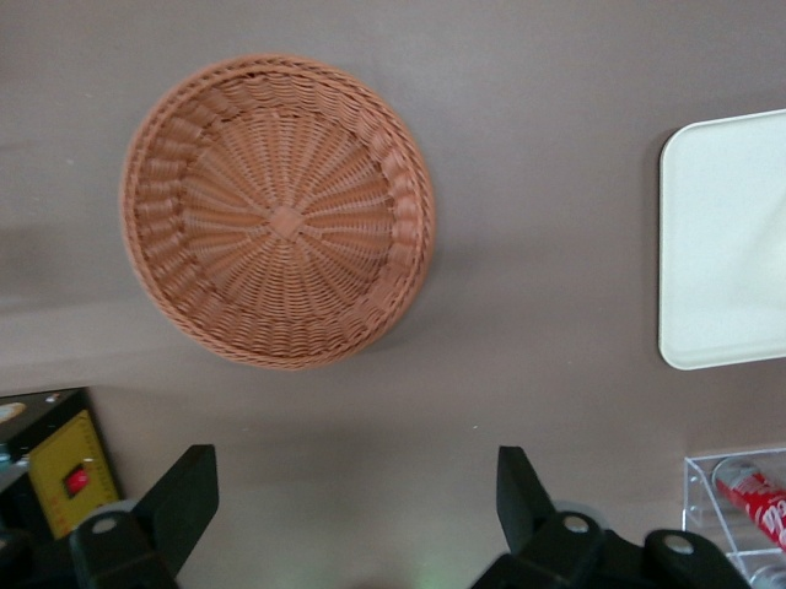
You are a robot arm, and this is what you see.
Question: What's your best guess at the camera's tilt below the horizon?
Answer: 74 degrees

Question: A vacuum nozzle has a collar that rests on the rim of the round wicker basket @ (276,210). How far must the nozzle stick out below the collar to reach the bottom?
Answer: 0.048 m

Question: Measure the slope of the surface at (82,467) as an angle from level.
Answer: 90 degrees

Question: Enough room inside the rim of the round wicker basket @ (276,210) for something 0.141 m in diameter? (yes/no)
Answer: yes

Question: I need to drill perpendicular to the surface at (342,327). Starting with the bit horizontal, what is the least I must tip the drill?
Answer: 37 degrees

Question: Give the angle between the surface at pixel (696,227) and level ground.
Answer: 0 degrees

